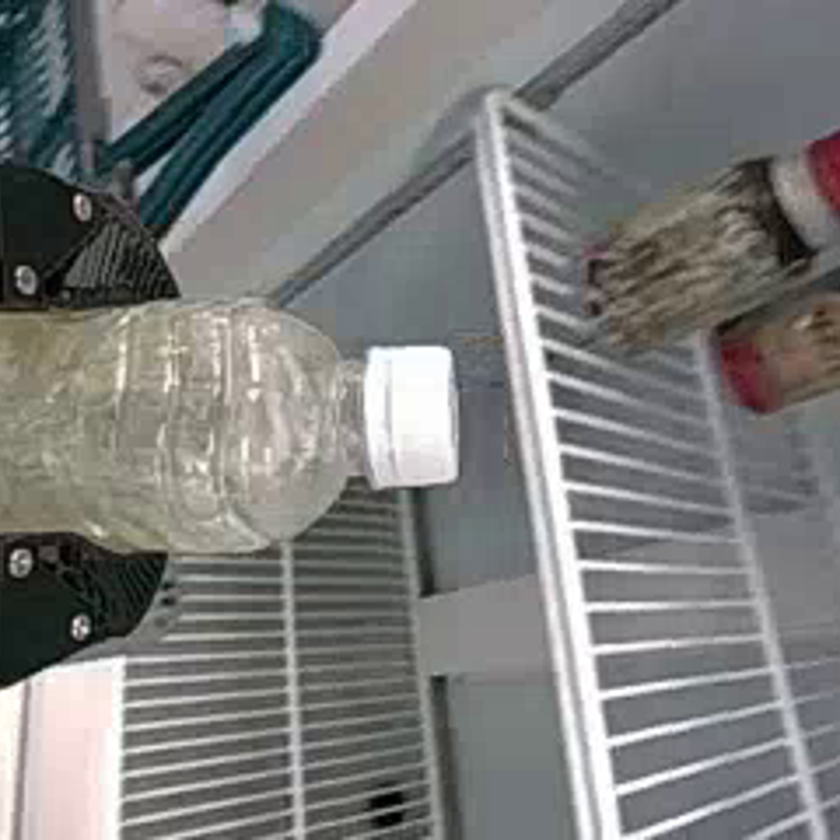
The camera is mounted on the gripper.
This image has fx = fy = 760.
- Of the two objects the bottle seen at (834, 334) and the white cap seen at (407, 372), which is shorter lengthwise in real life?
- The white cap
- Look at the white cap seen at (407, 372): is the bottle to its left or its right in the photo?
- Right
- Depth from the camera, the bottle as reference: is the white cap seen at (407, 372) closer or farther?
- Closer
